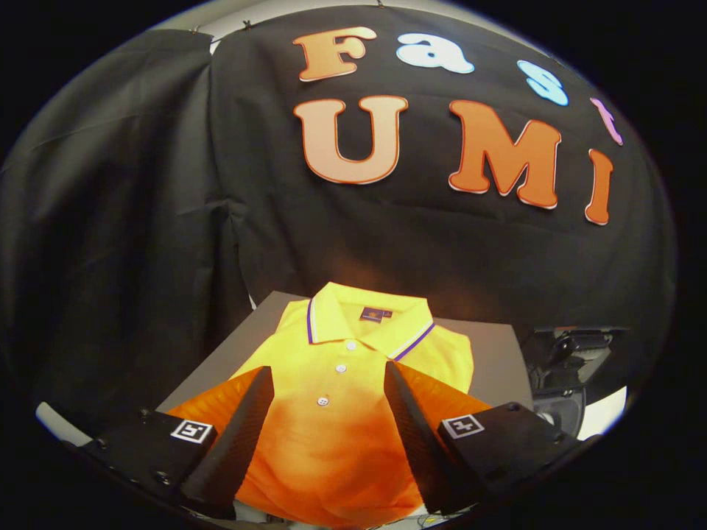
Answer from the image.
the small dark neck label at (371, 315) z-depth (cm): 34.8
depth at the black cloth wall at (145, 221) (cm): 44.9
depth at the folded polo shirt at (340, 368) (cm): 24.6
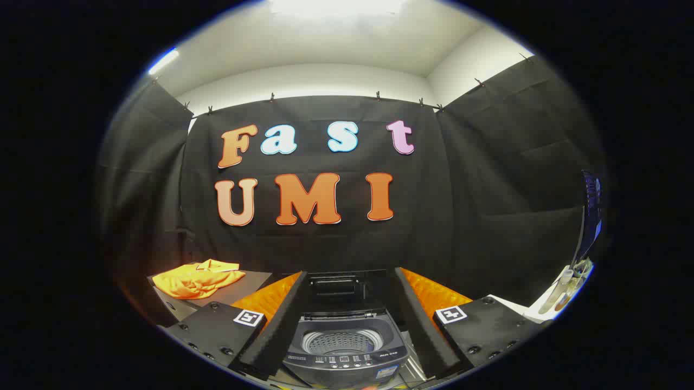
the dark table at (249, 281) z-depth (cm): 45.0
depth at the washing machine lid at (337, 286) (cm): 54.6
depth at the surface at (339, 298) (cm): 54.7
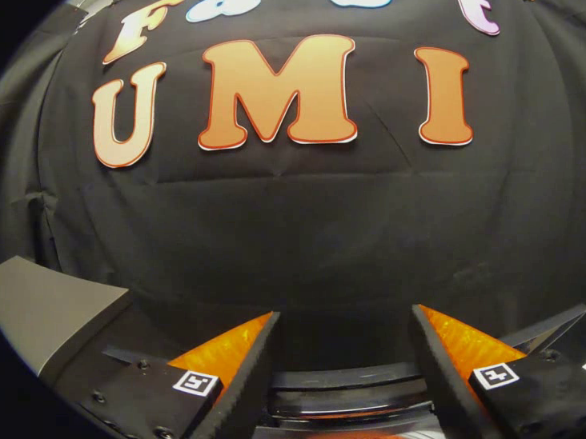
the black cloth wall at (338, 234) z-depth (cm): 60.1
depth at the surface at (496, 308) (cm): 62.9
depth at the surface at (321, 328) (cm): 67.2
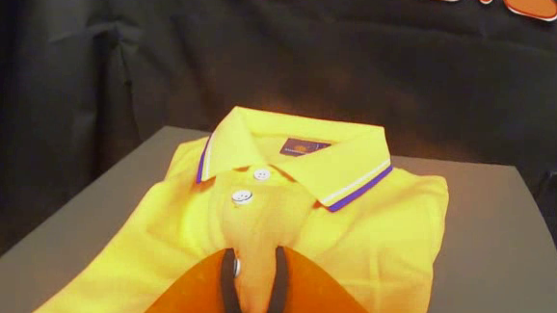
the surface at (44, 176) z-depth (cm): 58.9
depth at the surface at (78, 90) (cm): 61.2
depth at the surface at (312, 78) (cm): 66.1
